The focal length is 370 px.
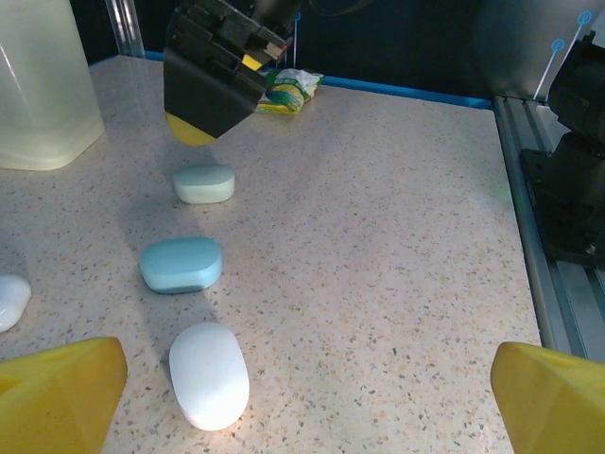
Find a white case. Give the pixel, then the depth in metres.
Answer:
(208, 375), 0.200 metres

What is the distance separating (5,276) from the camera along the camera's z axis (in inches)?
10.09

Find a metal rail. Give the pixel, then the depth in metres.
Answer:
(529, 236), 0.340 metres

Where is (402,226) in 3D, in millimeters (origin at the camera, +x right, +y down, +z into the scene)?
(93, 0, 345)

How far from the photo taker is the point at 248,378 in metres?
0.20

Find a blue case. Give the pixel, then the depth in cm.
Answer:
(181, 264), 26.4 cm

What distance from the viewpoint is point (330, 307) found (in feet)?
0.89

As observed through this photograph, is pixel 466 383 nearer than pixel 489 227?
Yes

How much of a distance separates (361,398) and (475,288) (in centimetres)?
13.5

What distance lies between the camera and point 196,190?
34.5cm

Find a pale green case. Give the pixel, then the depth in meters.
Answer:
(204, 184), 0.344 meters

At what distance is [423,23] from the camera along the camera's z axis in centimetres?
59.8

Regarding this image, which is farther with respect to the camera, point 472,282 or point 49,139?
point 49,139

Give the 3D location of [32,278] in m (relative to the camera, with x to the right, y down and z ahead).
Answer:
(-0.208, 0.040, 0.280)

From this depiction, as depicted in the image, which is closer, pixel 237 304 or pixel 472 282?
pixel 237 304

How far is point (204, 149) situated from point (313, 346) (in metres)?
0.29

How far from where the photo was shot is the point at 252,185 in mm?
389

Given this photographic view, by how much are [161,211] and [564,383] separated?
339 millimetres

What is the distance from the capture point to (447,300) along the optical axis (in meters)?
0.28

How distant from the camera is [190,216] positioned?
13.64 inches

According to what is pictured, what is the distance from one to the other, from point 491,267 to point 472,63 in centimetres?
44.8
